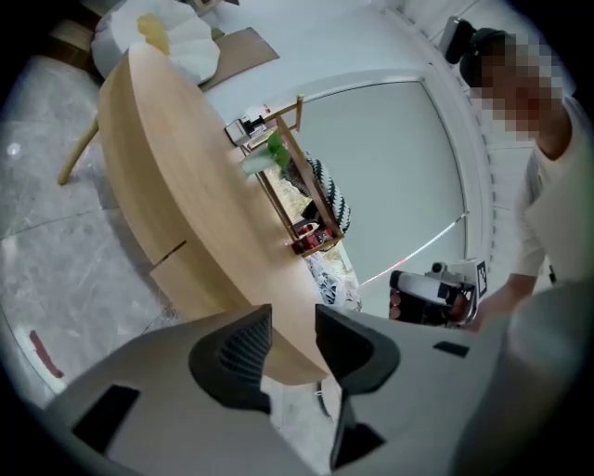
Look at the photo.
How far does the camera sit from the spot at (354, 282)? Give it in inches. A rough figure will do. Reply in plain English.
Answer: It's roughly 50 inches from the lens.
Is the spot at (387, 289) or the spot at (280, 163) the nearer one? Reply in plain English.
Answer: The spot at (280, 163).
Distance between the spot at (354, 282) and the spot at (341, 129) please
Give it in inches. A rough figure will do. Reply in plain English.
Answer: That's roughly 54 inches.
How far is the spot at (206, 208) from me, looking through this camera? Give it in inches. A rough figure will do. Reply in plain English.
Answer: The spot at (206, 208) sits about 6 inches away.
